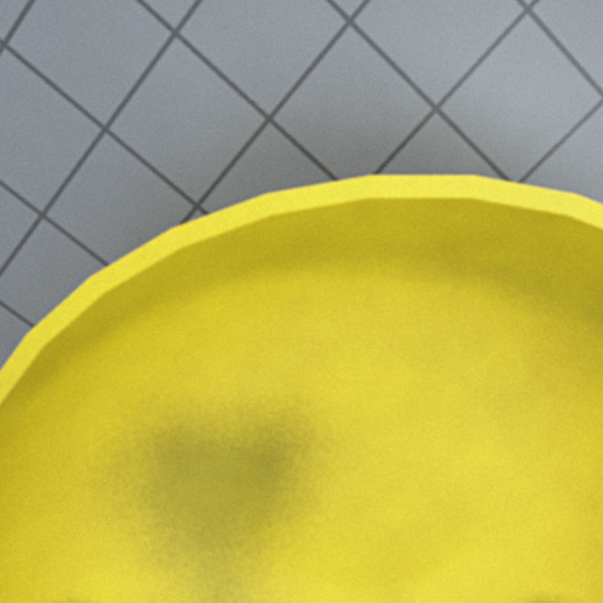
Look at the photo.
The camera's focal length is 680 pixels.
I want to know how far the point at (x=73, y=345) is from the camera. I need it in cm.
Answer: 12.1
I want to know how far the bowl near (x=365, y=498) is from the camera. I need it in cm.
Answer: 16.9
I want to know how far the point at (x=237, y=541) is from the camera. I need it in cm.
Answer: 17.4
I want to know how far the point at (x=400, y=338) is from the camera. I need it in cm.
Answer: 15.2
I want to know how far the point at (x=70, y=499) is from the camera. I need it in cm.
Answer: 14.9
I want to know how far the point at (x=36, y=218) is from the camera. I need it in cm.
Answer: 14.8
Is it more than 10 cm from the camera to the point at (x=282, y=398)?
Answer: yes
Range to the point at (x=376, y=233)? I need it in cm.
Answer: 12.6
